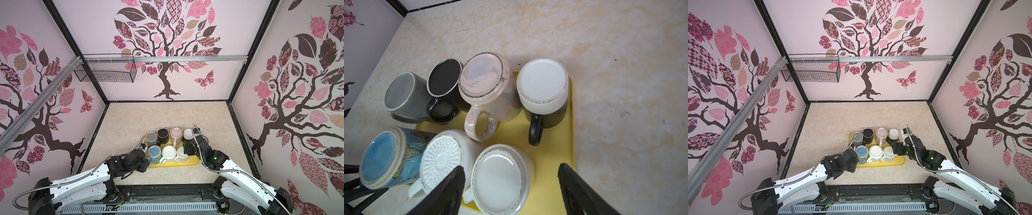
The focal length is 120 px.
What distance along the pointing axis separates the jaws from the plain white mug near x=498, y=178, in cm? Number only. 3.6
For alignment with the plain white mug near x=498, y=178, what lateral step should the arm take, in cm? 1.4 to the left
Please report the up or down distance, in the wrist camera image, between the gripper's pointing line and the plain white mug near x=498, y=178. [cm] 6.6 down
